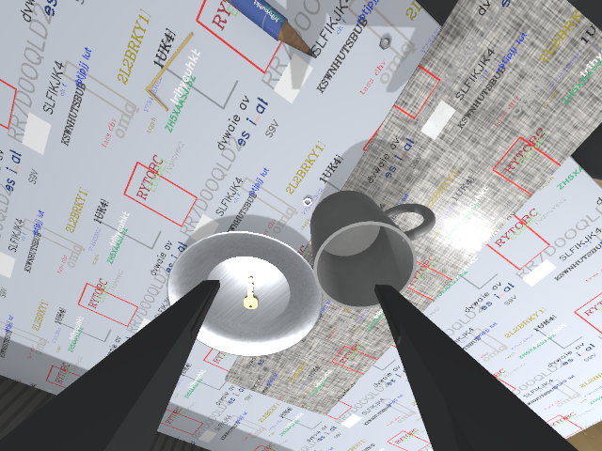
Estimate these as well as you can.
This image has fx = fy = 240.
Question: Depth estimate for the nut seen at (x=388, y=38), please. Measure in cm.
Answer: The image puts the nut seen at (x=388, y=38) at a depth of 23.1 cm.

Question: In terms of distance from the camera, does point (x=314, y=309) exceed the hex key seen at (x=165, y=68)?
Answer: yes

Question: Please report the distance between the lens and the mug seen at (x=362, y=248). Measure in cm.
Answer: The mug seen at (x=362, y=248) sits 31.5 cm from the camera.

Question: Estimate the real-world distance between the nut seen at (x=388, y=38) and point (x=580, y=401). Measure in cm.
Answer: The actual distance between the nut seen at (x=388, y=38) and point (x=580, y=401) is close to 69.2 cm.

